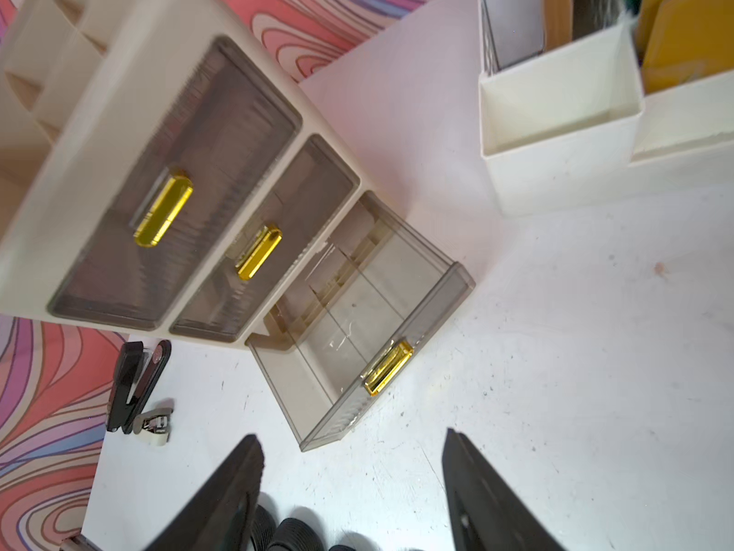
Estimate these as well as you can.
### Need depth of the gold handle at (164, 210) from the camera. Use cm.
19.0 cm, roughly.

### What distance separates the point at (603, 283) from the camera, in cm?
I'd say 24.3 cm.

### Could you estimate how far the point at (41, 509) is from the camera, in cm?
50.3 cm.

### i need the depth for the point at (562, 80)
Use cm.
23.3 cm or so.

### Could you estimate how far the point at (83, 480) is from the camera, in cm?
55.1 cm or so.

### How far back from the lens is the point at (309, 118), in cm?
The depth is 21.0 cm.

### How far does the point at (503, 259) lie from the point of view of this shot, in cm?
Its depth is about 28.4 cm.

